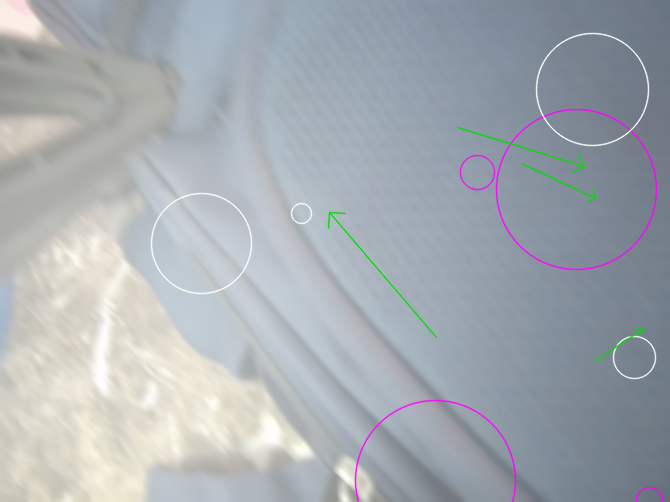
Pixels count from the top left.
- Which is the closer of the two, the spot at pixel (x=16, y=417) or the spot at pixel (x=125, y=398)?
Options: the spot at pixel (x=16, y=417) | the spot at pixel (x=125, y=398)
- the spot at pixel (x=125, y=398)
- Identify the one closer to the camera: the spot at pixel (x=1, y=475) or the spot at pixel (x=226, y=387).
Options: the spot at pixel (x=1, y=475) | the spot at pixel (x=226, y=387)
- the spot at pixel (x=226, y=387)
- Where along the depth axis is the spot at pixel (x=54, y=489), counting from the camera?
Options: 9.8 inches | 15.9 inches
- 9.8 inches
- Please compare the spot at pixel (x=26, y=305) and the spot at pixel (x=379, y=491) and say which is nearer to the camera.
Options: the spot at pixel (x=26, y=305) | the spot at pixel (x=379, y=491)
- the spot at pixel (x=379, y=491)
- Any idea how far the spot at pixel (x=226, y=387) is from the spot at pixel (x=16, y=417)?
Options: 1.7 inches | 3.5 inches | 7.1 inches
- 7.1 inches
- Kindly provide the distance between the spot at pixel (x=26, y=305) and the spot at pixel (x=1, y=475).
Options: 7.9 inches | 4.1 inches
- 4.1 inches
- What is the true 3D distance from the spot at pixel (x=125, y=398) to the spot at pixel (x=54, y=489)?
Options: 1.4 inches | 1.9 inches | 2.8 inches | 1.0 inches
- 2.8 inches
